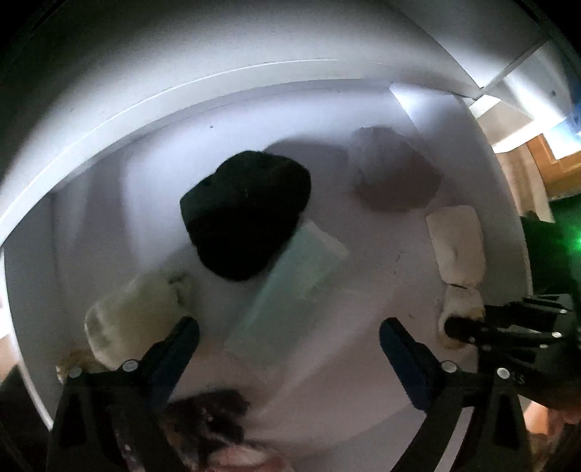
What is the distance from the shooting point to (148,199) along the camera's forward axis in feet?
0.539

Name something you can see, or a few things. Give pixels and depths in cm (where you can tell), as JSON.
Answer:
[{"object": "pale green plastic-wrapped packet", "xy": [291, 287]}, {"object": "pale yellow-green cloth", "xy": [134, 312]}, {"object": "black rolled cloth", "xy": [247, 214], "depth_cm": 14.5}]

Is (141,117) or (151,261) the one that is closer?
(141,117)

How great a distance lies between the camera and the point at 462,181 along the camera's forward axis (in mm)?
158

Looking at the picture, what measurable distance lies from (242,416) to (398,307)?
0.157m

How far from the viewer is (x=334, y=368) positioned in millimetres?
158

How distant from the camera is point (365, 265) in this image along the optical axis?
0.559 feet

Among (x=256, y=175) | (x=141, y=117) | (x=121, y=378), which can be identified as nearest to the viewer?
(x=121, y=378)

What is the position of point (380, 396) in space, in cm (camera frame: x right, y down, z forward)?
(8.2, 12.9, 15.8)

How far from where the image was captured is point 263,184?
14.5 cm

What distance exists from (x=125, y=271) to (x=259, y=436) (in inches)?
7.16

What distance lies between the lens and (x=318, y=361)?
0.517ft

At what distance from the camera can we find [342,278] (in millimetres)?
167

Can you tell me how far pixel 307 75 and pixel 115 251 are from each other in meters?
0.200

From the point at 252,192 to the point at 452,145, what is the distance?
0.193 meters

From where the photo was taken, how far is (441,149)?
16.9 cm

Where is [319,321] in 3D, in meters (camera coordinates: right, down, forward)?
(0.023, 0.051, 0.162)

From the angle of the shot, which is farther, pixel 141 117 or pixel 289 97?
pixel 289 97
